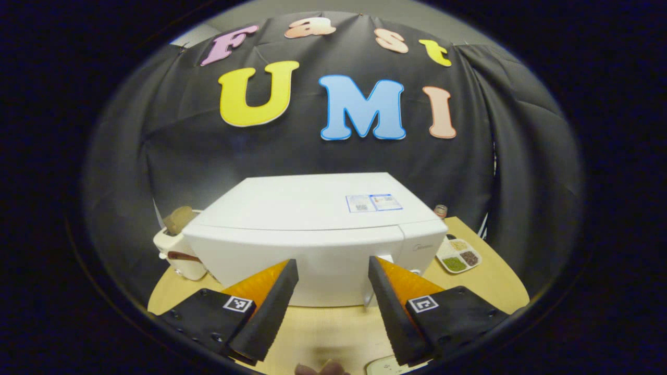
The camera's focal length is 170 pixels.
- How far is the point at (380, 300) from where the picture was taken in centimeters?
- 8.9cm
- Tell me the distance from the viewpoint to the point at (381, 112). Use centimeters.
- 60.2cm
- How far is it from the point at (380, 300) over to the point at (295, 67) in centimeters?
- 78.8cm
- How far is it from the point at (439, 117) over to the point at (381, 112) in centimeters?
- 31.4cm
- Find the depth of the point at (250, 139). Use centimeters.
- 57.1cm
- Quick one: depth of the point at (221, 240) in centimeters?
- 19.0cm
